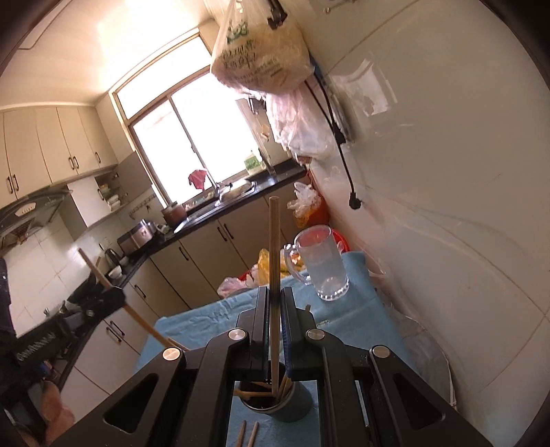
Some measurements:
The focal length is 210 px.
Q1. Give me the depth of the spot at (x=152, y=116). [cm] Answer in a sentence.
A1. The camera sees the spot at (x=152, y=116) at a depth of 167.1 centimeters.

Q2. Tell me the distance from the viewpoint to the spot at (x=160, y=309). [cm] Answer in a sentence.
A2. Relative to the camera, the spot at (x=160, y=309) sits at a depth of 145.2 centimeters.

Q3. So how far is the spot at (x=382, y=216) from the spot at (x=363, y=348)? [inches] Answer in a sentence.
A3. The estimated distance from the spot at (x=363, y=348) to the spot at (x=382, y=216) is 12.9 inches.

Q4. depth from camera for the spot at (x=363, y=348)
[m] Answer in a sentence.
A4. The estimated depth of the spot at (x=363, y=348) from the camera is 0.308 meters.

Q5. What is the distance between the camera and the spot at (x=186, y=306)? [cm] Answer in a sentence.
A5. The spot at (x=186, y=306) appears at a camera distance of 181.0 centimeters.

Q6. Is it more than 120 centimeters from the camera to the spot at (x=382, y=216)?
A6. No

